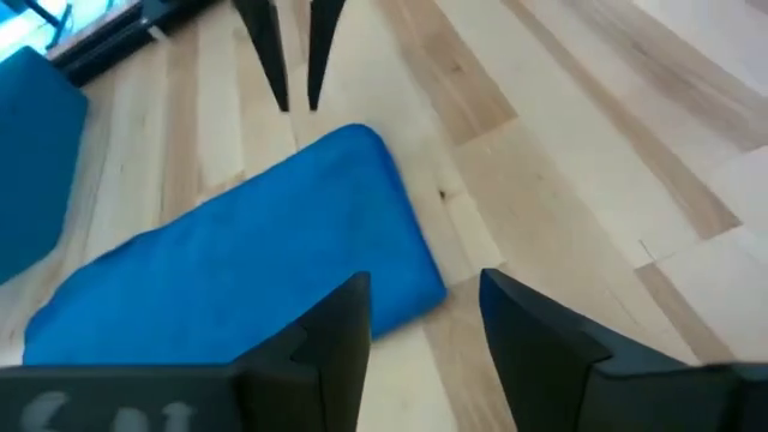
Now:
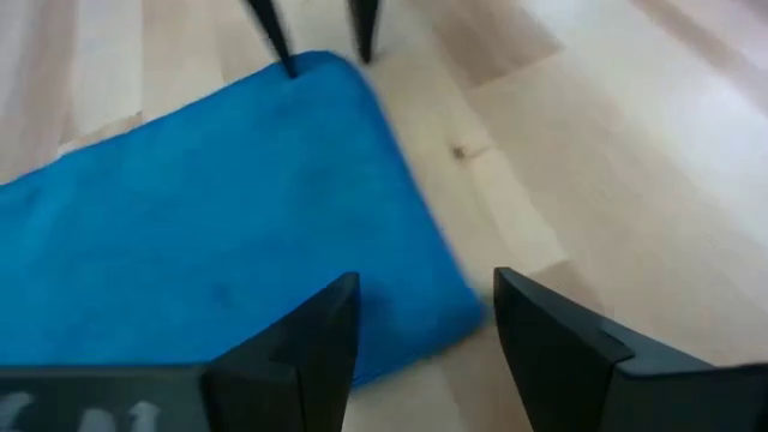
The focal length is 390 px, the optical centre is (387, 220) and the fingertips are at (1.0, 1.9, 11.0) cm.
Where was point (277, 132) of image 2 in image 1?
[328, 186]
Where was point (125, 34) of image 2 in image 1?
[228, 113]
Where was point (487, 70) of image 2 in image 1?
[466, 133]
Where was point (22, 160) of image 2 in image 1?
[175, 206]
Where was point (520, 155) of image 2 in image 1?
[477, 196]
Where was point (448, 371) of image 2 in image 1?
[427, 332]
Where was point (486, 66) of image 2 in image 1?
[466, 130]
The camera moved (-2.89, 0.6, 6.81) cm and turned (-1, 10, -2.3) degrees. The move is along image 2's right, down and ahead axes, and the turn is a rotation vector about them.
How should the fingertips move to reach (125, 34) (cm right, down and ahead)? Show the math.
In image 1: (228, 113)
Lens distortion: small
With the camera's turn undone = (228, 113) rotated by (1, -10, 2.3) degrees = (146, 87)
Parallax in y = 87 − 34 = 53 px
Pixels from centre = 87 − 220 = -133 px
Depth = (focal length × move down − pixels from centre × move ahead) / parallax = (390 × 0.6 − (-133) × 6.81) / 53 = (234 − (-905.73)) / 53 = 1139.73 / 53 = 21.5 cm
Right of the camera ≈ -14.7 cm
Down from the camera ≈ -10.4 cm
Offset = (right, down, depth) − fingertips = (-14.7, -10.4, 21.5) − (1.0, 1.9, 11.0) = (-15.7, -12.3, 10.5) cm
Is that point where the fingertips would close? no
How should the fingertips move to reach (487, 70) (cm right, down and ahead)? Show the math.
In image 1: (466, 133)
Lens distortion: small
With the camera's turn undone = (466, 133) rotated by (1, -10, 2.3) degrees = (401, 130)
Parallax in x = 401 − 487 = -86 px
Pixels from centre = 401 − 387 = 14 px
Depth = (focal length × move right − pixels from centre × move ahead) / parallax = (390 × (-2.89) − 14 × 6.81) / (-86) = (-1127.1 − 95.34) / (-86) = -1222.44 / (-86) = 14.2 cm
Right of the camera = (x − centre x) × depth / focal length = (487 − 387) × 14.2 / 390 = 3.6 cm
Down from the camera = (y − centre y) × depth / focal length = (70 − 220) × 14.2 / 390 = -5.5 cm
Offset = (right, down, depth) − fingertips = (3.6, -5.5, 14.2) − (1.0, 1.9, 11.0) = (2.6, -7.4, 3.2) cm
Is that point where the fingertips would close? no
